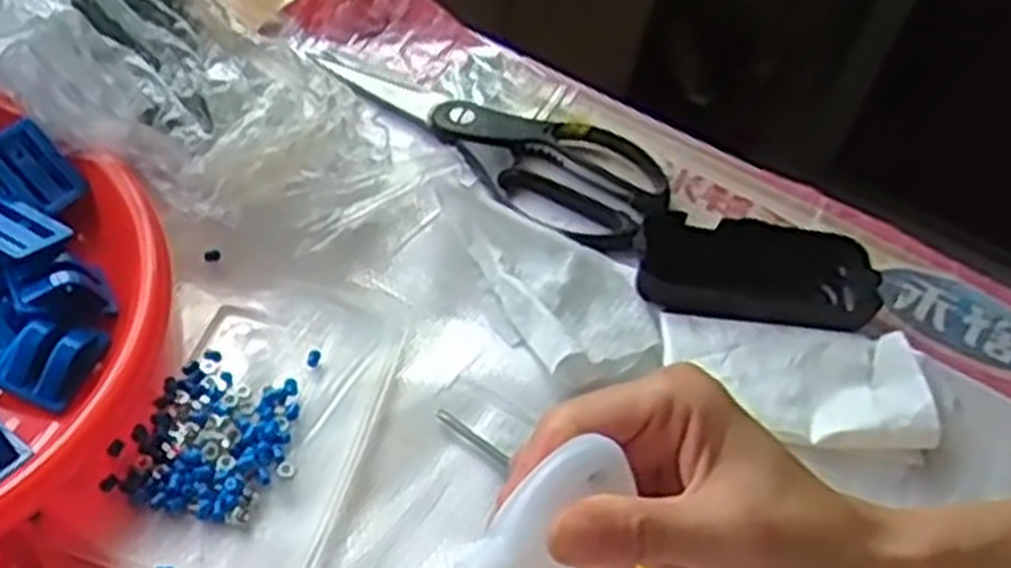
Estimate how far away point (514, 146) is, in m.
0.557
